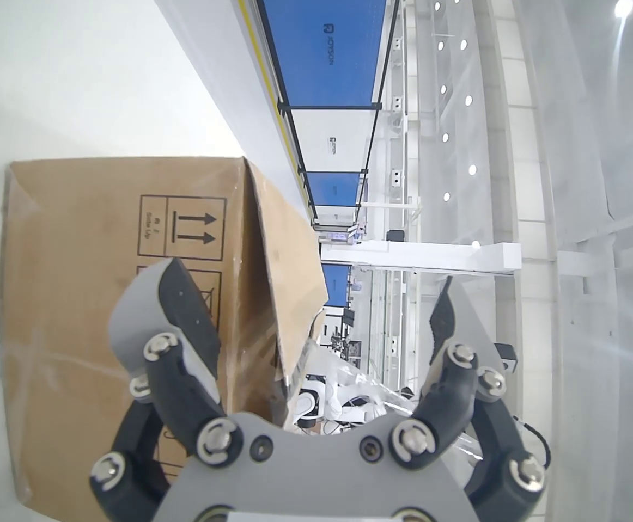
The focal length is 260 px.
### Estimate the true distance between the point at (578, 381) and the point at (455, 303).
Somewhere around 5.54 m.

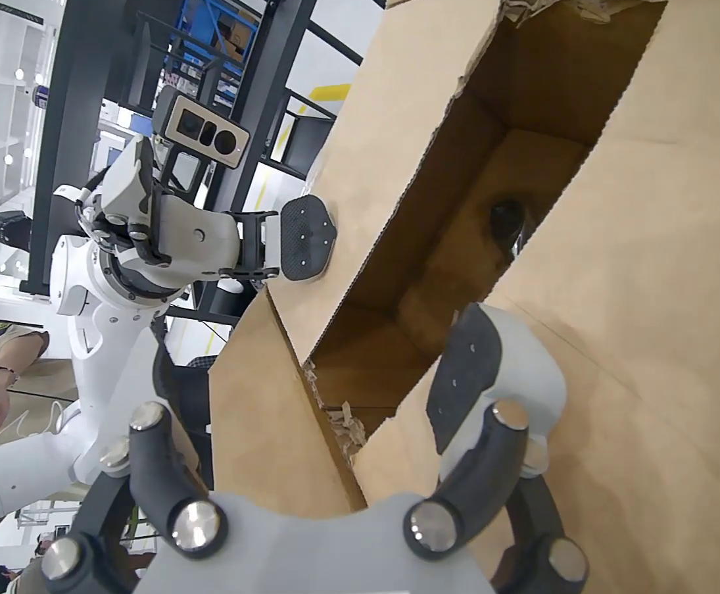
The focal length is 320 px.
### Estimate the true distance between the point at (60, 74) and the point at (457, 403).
Somewhere around 0.69 m.

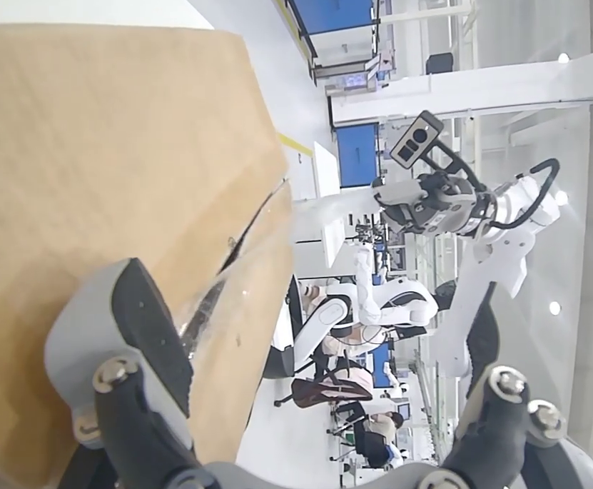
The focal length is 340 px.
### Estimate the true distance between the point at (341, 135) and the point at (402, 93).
Somewhere around 1.40 m.

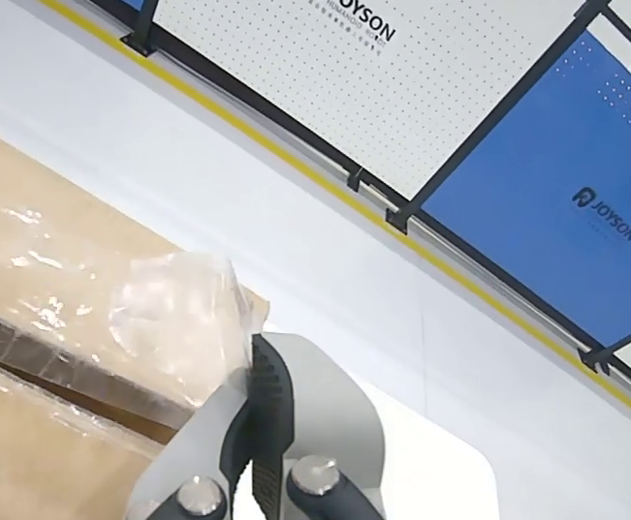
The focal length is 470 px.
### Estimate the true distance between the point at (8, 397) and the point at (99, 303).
Somewhere around 0.06 m.

